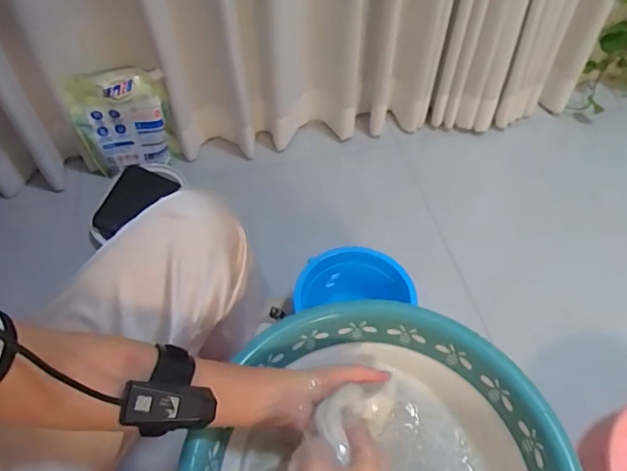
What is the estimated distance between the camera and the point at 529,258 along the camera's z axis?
45.76 inches

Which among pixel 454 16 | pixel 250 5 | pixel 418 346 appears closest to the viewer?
pixel 418 346

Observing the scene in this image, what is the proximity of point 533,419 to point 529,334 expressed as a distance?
2.178 feet

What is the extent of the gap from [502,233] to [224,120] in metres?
0.746

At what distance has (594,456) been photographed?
2.754 ft

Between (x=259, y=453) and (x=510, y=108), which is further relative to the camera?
(x=510, y=108)

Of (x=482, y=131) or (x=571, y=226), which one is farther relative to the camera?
(x=482, y=131)

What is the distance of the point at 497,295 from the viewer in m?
1.162

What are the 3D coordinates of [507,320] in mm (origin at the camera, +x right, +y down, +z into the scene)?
(451, 198, 1145)

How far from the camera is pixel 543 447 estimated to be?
49.2 centimetres

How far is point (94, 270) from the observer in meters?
0.512

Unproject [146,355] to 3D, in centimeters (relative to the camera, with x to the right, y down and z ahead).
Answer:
(-14.6, 10.5, 43.2)

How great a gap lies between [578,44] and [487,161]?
35.3cm

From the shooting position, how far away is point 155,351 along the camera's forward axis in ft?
1.441

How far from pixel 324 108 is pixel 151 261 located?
0.841 m

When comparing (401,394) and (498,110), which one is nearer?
(401,394)

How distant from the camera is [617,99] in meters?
1.459

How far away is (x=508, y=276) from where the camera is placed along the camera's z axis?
3.826 feet

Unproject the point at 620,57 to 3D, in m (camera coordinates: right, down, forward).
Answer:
(0.853, -0.493, 1.370)

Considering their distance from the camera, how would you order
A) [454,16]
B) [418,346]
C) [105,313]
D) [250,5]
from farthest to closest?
[250,5] → [454,16] → [418,346] → [105,313]

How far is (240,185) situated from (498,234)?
627 mm

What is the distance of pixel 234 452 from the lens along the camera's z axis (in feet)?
1.774

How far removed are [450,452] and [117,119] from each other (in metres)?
0.929
